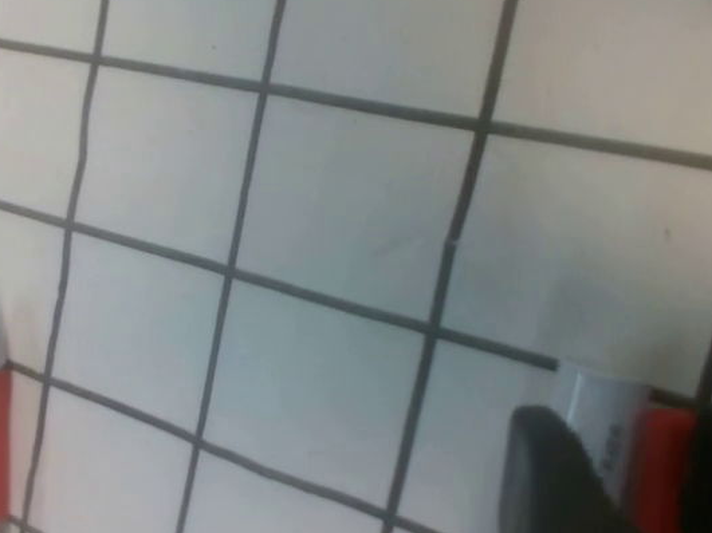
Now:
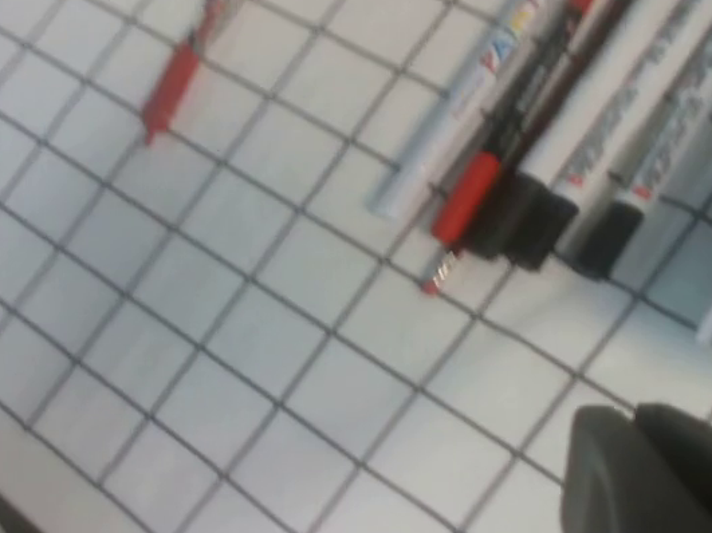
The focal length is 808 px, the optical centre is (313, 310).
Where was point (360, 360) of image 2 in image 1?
out of view
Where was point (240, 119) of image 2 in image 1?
out of view
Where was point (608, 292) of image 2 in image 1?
out of view
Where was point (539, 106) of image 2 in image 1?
out of view
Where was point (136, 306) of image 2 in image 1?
out of view
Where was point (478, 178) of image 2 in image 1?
out of view
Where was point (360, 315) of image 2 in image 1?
out of view
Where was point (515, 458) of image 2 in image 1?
out of view
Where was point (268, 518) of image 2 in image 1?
out of view
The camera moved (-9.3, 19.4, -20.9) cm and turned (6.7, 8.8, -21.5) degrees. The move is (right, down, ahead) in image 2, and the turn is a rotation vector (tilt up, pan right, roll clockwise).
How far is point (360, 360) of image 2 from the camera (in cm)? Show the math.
Same point in image 1: out of view, so can't triangulate
Estimated depth ≈ 35.4 cm
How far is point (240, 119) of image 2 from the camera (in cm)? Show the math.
Same point in image 1: out of view, so can't triangulate
Estimated depth ≈ 40.2 cm
